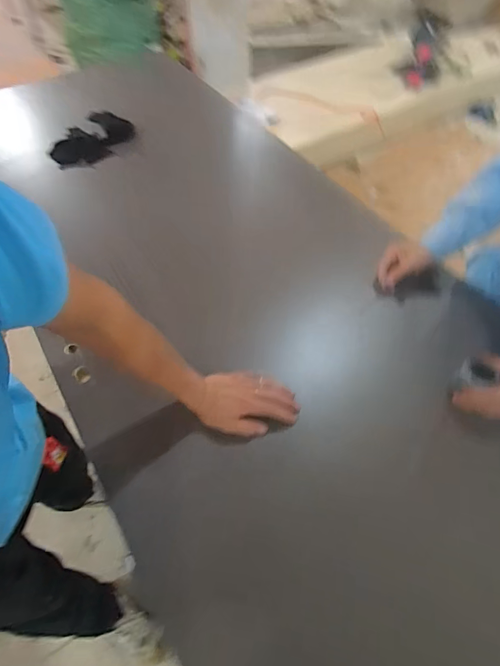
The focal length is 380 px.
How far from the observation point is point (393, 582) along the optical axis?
0.653 m

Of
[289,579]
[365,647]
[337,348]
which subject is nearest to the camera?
[365,647]

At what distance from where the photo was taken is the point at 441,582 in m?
0.643

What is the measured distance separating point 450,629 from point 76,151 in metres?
1.305

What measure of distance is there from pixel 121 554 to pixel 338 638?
854mm

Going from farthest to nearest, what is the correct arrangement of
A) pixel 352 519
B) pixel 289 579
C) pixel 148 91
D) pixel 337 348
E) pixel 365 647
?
pixel 148 91 → pixel 337 348 → pixel 352 519 → pixel 289 579 → pixel 365 647

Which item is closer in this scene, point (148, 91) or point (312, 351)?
point (312, 351)

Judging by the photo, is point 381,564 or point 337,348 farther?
point 337,348

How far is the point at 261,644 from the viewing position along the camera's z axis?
569mm

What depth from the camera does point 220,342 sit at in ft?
2.974

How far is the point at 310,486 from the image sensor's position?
0.805m

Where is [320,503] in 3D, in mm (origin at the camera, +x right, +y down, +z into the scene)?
(143, 344, 779)

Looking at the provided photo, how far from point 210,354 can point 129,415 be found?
24.9 centimetres

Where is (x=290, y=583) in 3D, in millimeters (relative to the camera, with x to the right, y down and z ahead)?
(69, 427, 658)

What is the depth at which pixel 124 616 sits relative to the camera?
105.4cm

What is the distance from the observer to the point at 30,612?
711mm

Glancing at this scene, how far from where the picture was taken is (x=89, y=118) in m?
1.111

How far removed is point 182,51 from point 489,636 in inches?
114.23

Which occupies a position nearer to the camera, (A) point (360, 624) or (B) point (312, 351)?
(A) point (360, 624)

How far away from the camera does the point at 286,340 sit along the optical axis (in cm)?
89.4

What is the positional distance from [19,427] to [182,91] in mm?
1128

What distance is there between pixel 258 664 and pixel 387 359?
1.904 ft

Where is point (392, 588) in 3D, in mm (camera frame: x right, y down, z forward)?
(237, 425, 646)
